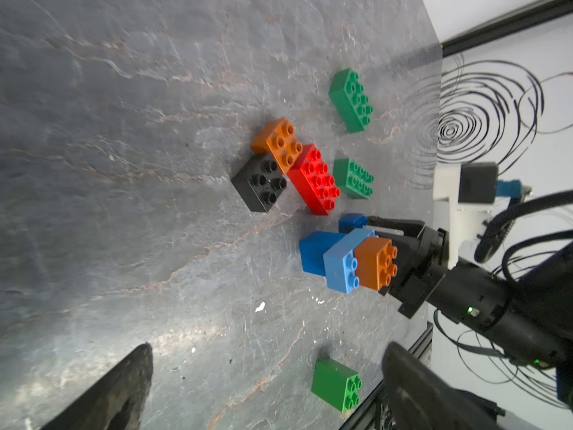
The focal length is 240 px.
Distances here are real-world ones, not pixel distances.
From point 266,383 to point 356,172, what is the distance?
0.23 m

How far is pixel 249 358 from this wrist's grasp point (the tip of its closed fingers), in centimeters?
12.6

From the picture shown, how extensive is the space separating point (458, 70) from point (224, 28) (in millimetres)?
793

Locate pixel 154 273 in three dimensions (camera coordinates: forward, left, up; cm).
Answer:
(14.0, 8.1, -3.3)

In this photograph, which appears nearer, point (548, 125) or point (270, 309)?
point (270, 309)

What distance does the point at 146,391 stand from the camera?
0.09 m

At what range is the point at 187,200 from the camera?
15.4 centimetres

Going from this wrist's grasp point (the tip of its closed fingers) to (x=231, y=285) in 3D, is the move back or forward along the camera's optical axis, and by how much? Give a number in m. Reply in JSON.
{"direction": "forward", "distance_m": 0.090}

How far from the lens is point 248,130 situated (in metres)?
0.19

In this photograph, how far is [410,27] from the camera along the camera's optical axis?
486 mm

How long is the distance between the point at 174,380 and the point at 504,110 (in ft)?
2.85

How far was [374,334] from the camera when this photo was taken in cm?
40.9

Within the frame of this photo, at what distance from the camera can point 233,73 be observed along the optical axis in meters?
0.18

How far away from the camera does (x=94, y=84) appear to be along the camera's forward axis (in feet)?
0.38

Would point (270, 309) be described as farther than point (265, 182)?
Yes

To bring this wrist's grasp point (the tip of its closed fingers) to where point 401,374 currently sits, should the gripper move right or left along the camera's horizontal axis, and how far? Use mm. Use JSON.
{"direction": "right", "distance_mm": 47}

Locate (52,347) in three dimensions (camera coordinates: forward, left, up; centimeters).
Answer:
(10.4, 11.2, -5.9)

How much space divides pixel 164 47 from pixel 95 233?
0.11m

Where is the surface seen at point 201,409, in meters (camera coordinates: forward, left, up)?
(0.167, 0.062, -0.132)

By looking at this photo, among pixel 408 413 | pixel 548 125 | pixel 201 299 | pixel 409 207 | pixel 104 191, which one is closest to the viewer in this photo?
pixel 408 413

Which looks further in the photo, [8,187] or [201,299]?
[201,299]

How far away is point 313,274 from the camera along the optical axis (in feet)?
0.82

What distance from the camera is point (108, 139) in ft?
0.39

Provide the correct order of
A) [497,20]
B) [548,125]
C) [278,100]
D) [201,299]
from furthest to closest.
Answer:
1. [497,20]
2. [548,125]
3. [278,100]
4. [201,299]

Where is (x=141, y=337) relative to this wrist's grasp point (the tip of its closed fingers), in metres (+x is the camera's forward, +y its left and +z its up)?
(0.041, 0.078, -0.017)

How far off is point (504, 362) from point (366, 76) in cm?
72.4

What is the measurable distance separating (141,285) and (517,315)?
31.0cm
